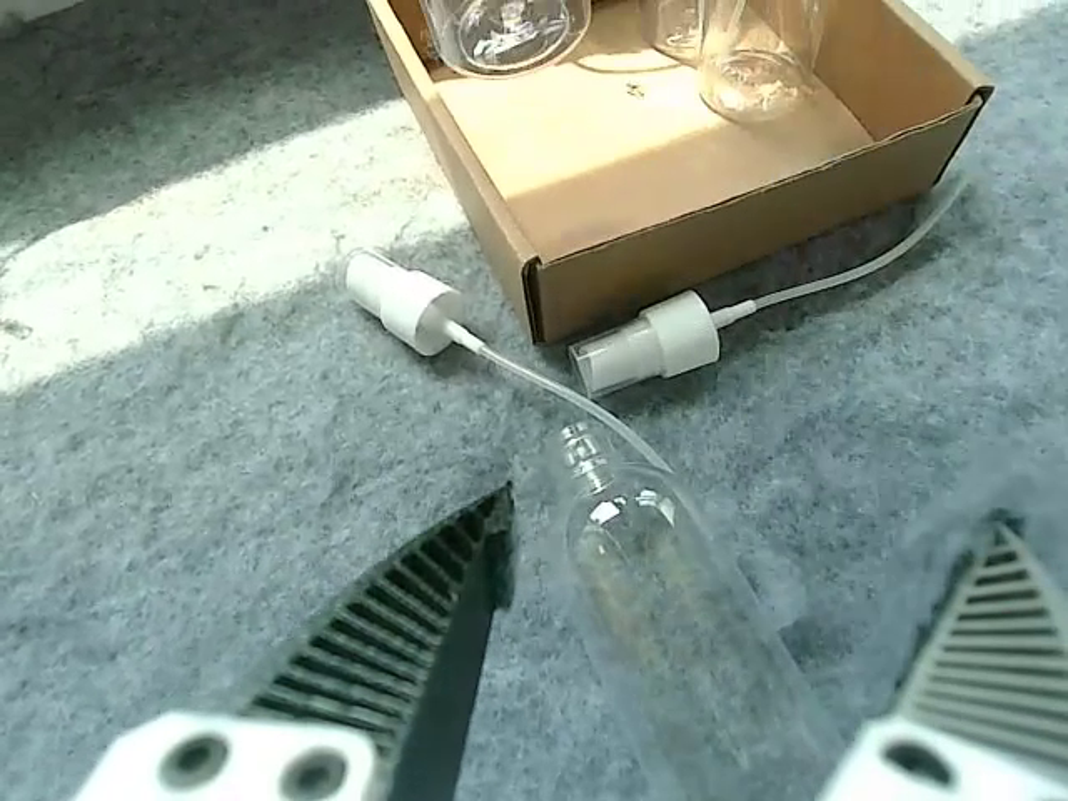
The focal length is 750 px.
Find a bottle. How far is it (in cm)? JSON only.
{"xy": [718, 710], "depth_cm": 19.0}
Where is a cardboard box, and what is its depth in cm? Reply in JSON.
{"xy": [609, 192], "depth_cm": 27.2}
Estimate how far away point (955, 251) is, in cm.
24.8
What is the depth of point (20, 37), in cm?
34.9
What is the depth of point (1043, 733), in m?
0.074
